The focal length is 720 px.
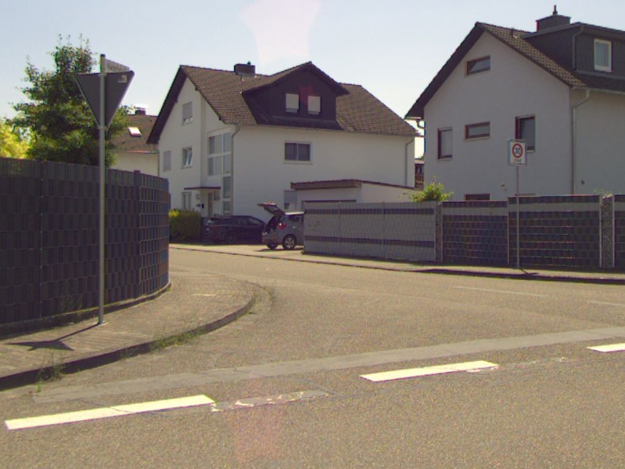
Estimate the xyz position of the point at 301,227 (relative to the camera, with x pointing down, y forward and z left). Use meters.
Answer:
(-0.26, 28.60, 0.46)

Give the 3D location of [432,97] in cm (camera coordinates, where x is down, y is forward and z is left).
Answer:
(-572, 3094, -518)

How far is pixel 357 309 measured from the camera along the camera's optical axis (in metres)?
9.73

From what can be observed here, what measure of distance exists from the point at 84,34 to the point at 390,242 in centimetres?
1149

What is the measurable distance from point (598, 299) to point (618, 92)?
17.9 m

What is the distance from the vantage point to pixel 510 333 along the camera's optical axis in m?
8.08

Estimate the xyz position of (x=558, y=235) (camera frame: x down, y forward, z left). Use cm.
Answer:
(1, 1946, -659)

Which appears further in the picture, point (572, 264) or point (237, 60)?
point (237, 60)

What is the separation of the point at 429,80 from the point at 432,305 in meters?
22.2

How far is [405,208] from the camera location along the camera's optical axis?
23.6 metres

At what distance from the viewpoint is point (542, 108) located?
25815 mm

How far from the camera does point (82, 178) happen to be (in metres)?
9.29

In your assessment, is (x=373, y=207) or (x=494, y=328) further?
(x=373, y=207)

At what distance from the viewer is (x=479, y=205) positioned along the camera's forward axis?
2111 centimetres

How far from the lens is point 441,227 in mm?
22142

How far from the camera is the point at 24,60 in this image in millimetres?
19691

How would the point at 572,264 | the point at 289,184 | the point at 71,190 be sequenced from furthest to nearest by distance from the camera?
the point at 289,184 → the point at 572,264 → the point at 71,190

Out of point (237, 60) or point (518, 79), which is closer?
point (518, 79)

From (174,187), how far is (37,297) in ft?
131

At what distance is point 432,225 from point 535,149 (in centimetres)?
622

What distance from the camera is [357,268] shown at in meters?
15.9

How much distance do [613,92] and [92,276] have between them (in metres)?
22.9

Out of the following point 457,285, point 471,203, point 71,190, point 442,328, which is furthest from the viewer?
point 471,203
